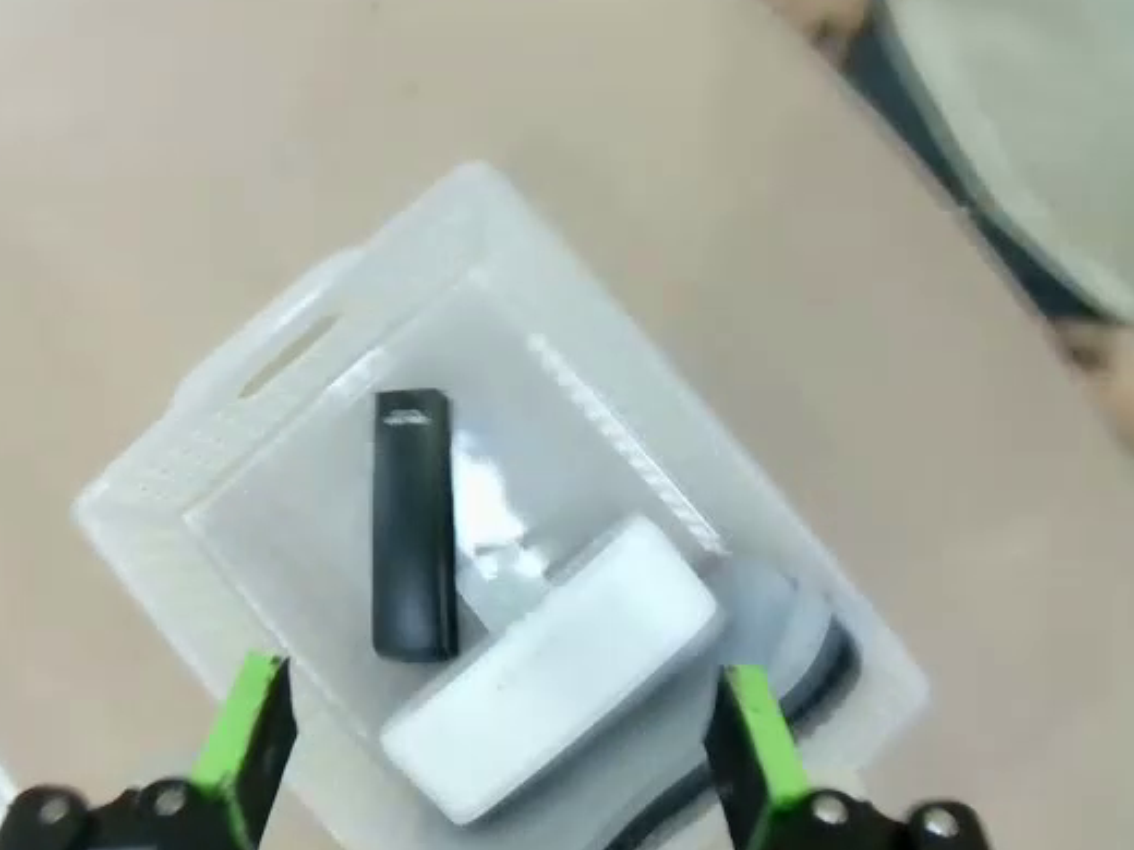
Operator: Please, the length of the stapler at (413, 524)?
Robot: I'd put the stapler at (413, 524) at 113mm.
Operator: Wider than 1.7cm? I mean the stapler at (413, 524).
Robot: Yes.
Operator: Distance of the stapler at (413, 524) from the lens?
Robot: That's 313mm.
